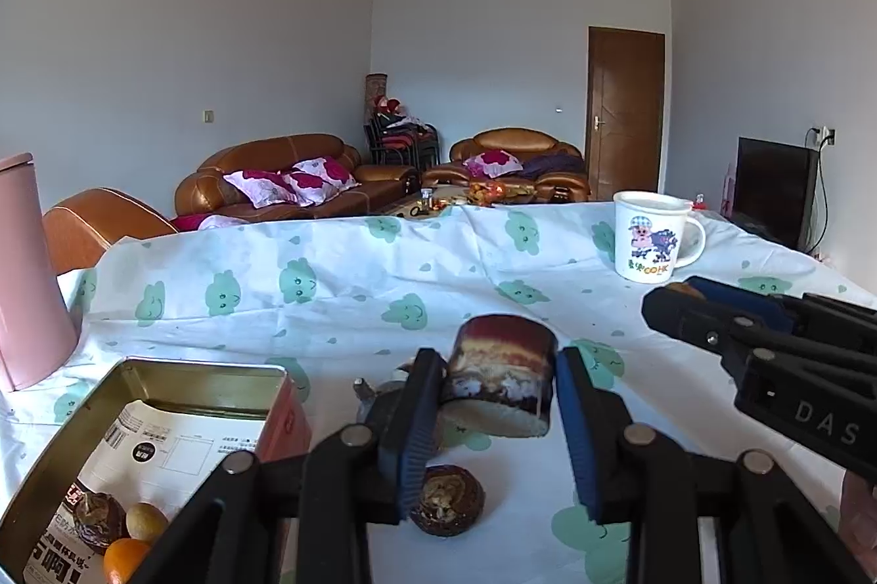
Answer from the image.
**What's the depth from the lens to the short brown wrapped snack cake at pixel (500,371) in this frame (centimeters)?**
10.8 cm

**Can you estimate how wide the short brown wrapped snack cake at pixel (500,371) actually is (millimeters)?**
31 mm

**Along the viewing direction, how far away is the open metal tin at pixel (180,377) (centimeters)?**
19.9 cm

